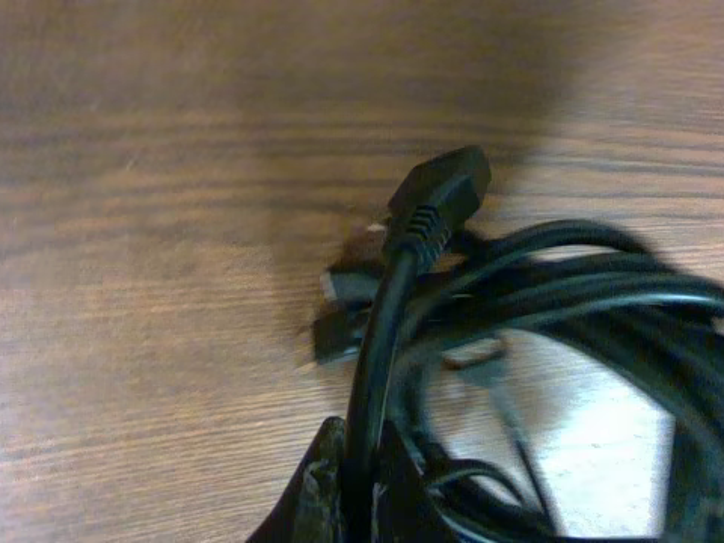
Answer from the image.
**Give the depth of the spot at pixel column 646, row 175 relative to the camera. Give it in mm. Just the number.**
204

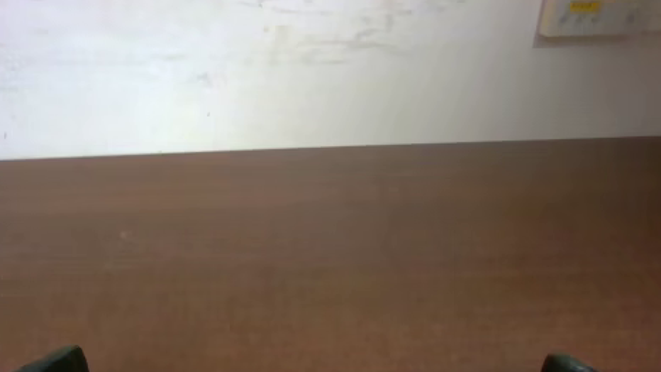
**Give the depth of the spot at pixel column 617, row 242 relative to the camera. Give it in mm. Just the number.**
436

